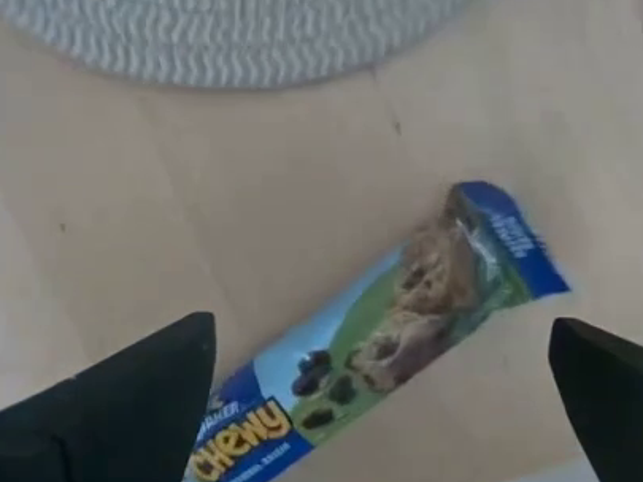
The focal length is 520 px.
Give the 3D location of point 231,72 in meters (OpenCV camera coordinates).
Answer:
(-0.025, -0.047, 0.145)

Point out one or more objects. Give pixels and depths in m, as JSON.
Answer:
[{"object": "blue-wrapped granola bar", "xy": [377, 351], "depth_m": 0.140}, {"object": "round woven mat", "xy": [227, 19], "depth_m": 0.140}]

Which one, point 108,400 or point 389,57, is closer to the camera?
point 108,400

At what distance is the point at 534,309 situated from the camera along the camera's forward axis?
15.5cm

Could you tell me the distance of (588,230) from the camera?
0.151 meters

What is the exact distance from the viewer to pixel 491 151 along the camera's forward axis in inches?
5.84

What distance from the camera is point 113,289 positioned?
0.516ft

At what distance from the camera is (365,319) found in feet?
0.460

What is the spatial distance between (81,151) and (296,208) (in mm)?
65

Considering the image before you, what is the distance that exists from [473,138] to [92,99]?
0.361 ft

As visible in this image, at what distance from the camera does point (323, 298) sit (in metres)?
0.156

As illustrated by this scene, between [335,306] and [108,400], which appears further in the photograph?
[335,306]

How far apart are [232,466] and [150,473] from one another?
2.97 inches

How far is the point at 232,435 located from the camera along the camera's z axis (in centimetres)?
14.5

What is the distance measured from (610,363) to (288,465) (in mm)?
97

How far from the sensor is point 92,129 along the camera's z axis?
0.495 feet

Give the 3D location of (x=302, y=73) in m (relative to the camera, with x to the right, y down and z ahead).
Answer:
(-0.005, -0.047, 0.146)
